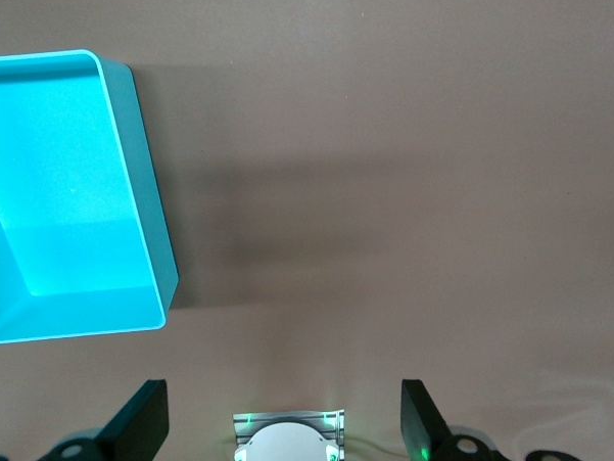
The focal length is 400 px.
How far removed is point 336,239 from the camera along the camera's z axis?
22.46 inches

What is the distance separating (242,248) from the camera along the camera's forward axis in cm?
57.1

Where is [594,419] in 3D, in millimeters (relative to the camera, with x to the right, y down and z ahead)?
(540, 356, 728)

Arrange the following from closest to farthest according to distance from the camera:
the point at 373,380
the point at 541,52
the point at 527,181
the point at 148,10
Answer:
the point at 148,10 < the point at 541,52 < the point at 527,181 < the point at 373,380

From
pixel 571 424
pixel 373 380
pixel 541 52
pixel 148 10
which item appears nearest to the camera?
pixel 148 10

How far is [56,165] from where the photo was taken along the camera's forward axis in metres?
0.52

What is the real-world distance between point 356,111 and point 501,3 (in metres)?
0.21

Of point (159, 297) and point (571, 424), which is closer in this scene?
point (159, 297)

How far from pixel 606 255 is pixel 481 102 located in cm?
32.2

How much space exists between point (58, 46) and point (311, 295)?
1.491 ft

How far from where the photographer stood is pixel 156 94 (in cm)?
48.8

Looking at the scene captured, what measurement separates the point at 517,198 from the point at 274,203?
1.128 ft

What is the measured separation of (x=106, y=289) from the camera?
0.59 meters

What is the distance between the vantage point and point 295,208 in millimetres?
551

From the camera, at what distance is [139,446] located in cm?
12.5

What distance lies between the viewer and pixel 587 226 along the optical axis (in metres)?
0.58

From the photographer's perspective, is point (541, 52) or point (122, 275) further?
point (122, 275)

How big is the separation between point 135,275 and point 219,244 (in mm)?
135

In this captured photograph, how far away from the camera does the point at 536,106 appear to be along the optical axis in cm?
50.9

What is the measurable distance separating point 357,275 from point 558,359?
15.68 inches

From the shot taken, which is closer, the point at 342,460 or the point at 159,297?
the point at 159,297

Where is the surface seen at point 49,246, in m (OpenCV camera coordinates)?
(-0.363, 0.023, 0.557)

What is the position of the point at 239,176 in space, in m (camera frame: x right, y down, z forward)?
(-0.090, -0.072, 0.531)
